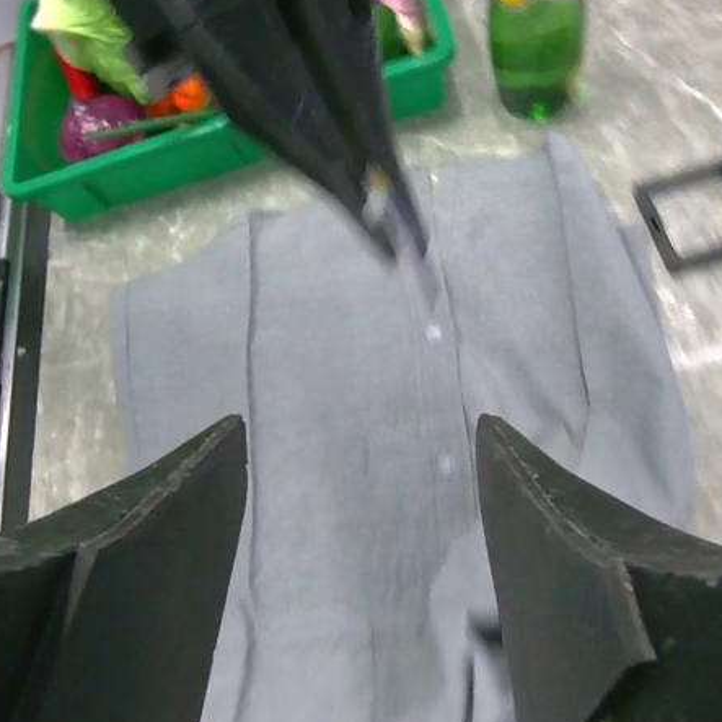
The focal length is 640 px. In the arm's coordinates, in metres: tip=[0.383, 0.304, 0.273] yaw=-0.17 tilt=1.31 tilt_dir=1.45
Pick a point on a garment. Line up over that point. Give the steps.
Garment: at (361, 610)
Going straight down, the gripper lands at: (461, 560)
Offset right in the image ~ -0.060 m
Offset up in the image ~ -0.028 m
Image right, in the arm's axes = (cos(yaw), sin(yaw)) = (cos(-0.17), sin(-0.17)) = (0.986, -0.169)
Image up, in the arm's axes = (-sin(yaw), cos(yaw)) = (0.169, 0.986)
Move = offset right * image right + offset up * image up = -0.060 * (0.986, -0.169) + (-0.028) * (0.169, 0.986) = (-0.064, -0.017) m
Goal = tip + move = (0.383, 0.304) + (-0.064, -0.017) = (0.319, 0.287) m
Length of the move = sqrt((-0.064)**2 + (-0.017)**2) = 0.066 m
Lined up to begin with (within 0.02 m)? 0.066 >= 0.02, so no
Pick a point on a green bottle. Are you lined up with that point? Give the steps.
Green bottle: at (538, 15)
Going straight down, the gripper lands at: (461, 560)
Offset right in the image ~ 0.074 m
Offset up in the image ~ 0.325 m
Image right, in the arm's axes = (cos(yaw), sin(yaw)) = (cos(-0.17), sin(-0.17)) = (0.986, -0.169)
Image up, in the arm's axes = (-sin(yaw), cos(yaw)) = (0.169, 0.986)
Move = offset right * image right + offset up * image up = 0.074 * (0.986, -0.169) + 0.325 * (0.169, 0.986) = (0.128, 0.308) m
Goal = tip + move = (0.383, 0.304) + (0.128, 0.308) = (0.511, 0.612) m
Length of the move = sqrt(0.128**2 + 0.308**2) = 0.334 m
Lined up (within 0.02 m)? 0.334 >= 0.02, so no
